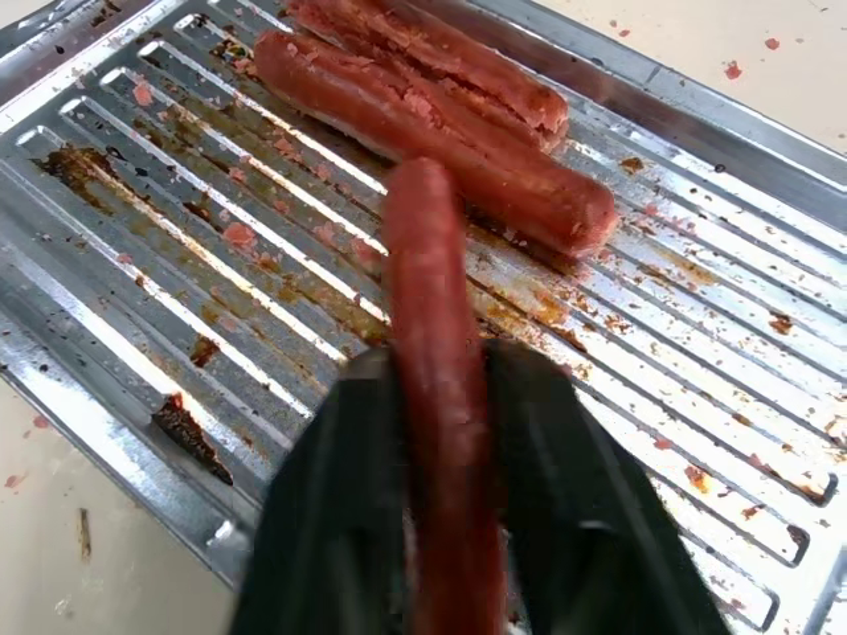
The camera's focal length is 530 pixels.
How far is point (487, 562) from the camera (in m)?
0.079
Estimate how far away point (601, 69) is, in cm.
14.4
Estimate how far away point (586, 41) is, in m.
0.148
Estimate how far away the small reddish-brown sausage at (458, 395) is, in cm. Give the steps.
True size ≈ 1.3 cm
Endpoints: (407, 400), (486, 393)
Size in the image = √((486 − 407)² + (400 − 393)²) = 79 px
Distance = focal length × true size / size in the image = 530 × 1.3 / 79 = 8.7 cm
